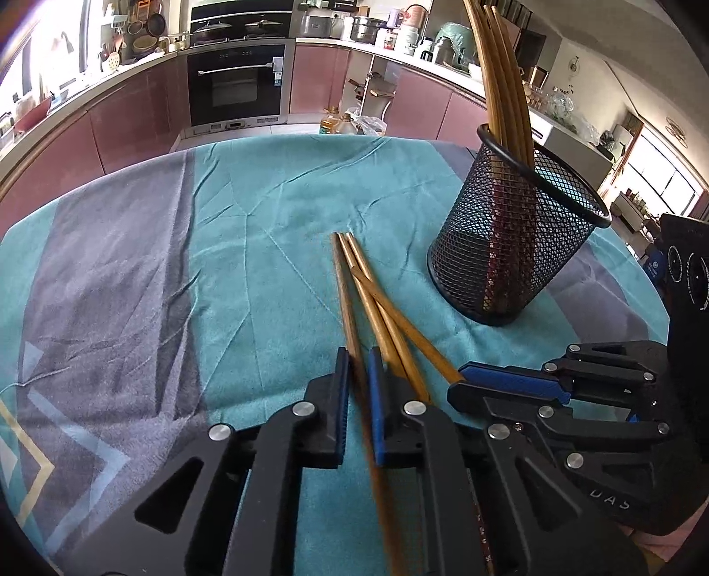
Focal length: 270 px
Measure how much further back the surface at [401, 292] is relative to the surface at [310, 412]. Tell me briefly.
Depth-wise, the surface at [401, 292] exceeds the surface at [310, 412] by 8 cm.

Measure how much further back the surface at [410, 112] is relative to the surface at [173, 340]. Tell me briefly.
Depth-wise, the surface at [410, 112] exceeds the surface at [173, 340] by 93 cm.

Measure how much further back the surface at [195, 113] is relative to the surface at [476, 356]. Tell me briefly.
Depth-wise, the surface at [195, 113] exceeds the surface at [476, 356] by 143 cm.

distance from camera to the surface at [123, 263]? Tell me briefly.
The distance between the lens and the surface at [123, 263] is 13 cm.

